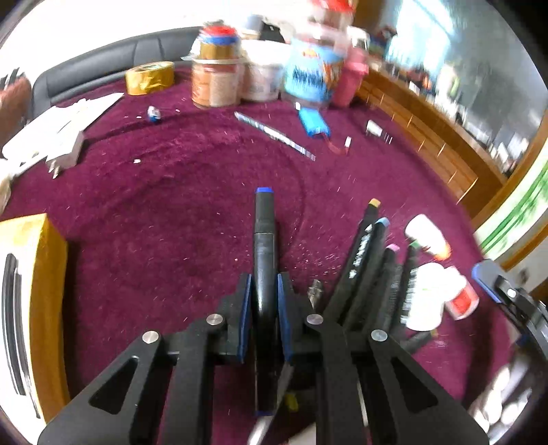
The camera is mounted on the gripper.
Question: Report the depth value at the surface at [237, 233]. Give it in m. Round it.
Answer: Roughly 0.17 m from the viewpoint.

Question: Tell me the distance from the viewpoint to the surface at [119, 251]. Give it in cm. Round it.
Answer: It's 14 cm away.

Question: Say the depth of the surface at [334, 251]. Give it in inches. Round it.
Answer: Depth: 7 in.

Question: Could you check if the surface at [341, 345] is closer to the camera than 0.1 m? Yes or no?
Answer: Yes

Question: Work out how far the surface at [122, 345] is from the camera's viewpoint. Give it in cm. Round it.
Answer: 10 cm from the camera.

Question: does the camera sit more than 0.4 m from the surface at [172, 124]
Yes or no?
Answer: No

